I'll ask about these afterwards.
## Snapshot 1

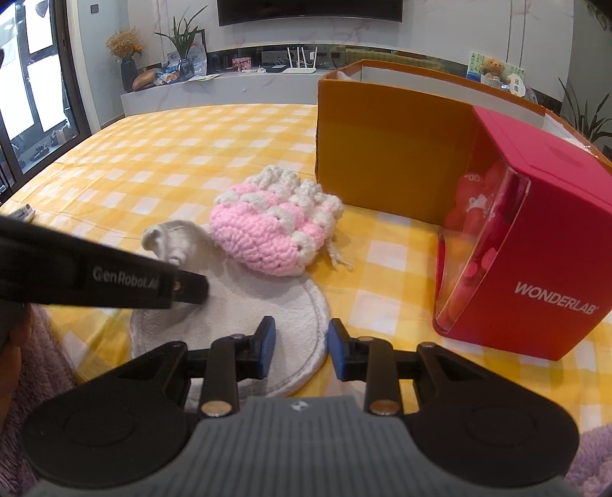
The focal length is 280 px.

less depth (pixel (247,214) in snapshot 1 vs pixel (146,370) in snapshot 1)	pixel (146,370) in snapshot 1
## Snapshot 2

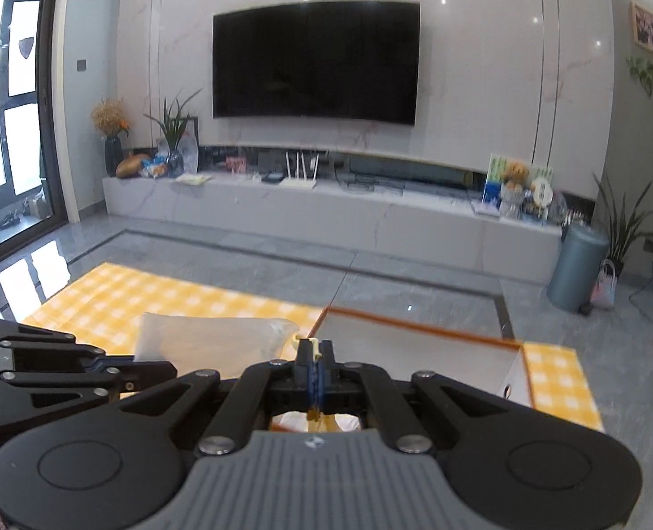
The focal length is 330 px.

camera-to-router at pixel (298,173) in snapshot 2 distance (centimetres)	196.0
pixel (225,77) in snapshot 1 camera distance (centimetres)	160.8
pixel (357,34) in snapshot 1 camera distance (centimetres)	137.9
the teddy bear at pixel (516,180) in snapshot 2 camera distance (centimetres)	158.8
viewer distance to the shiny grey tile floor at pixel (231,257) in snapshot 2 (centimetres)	175.5
